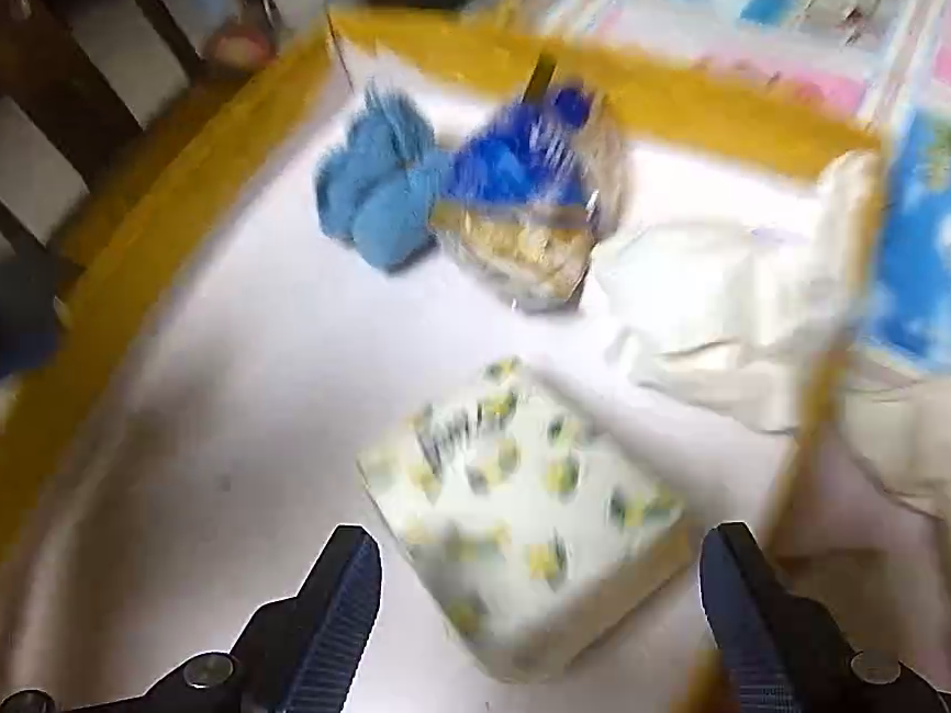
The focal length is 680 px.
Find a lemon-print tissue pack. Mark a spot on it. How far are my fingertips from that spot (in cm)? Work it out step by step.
Where the fingertips would meet: pixel (548, 553), depth ≈ 12.9 cm
Lemon-print tissue pack: pixel (526, 522), depth ≈ 13.9 cm
Ahead = object depth - fingertip depth = 13.9 - 12.9 = 1.0 cm
Right of the fingertips ≈ -0.4 cm
Down from the fingertips ≈ -0.4 cm
Total distance = √(ahead² + right² + down²) = √(1.0² + (-0.4)² + (-0.4)²) = 1.1 cm
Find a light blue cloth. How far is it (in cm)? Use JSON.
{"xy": [379, 185], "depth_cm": 20.1}
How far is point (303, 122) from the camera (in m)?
0.239
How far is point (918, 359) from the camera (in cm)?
17.6
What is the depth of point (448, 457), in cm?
15.1
